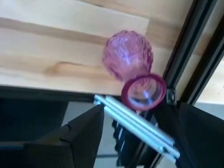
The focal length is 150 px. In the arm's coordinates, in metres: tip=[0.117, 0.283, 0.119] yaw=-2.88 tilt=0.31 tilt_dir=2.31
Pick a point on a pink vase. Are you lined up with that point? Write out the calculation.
Pink vase: pixel (127, 56)
Going straight down, the gripper lands at: (136, 89)
Error right in the picture ≈ -0.003 m
Error up in the picture ≈ 0.015 m
Picture right, in the arm's axes = (cos(yaw), sin(yaw)) = (cos(-2.88), sin(-2.88)) = (-0.966, -0.259)
Picture up, in the arm's axes = (-sin(yaw), cos(yaw)) = (0.259, -0.966)
Move = error right · picture right + error up · picture up = -0.003 · (-0.966, -0.259) + 0.015 · (0.259, -0.966) = (0.007, -0.014) m
New position = tip + move = (0.117, 0.283) + (0.007, -0.014) = (0.124, 0.269) m
Distance to move = √(0.007² + (-0.014)²) = 0.016 m
Lined up (within 0.02 m)? 0.016 < 0.02, so yes
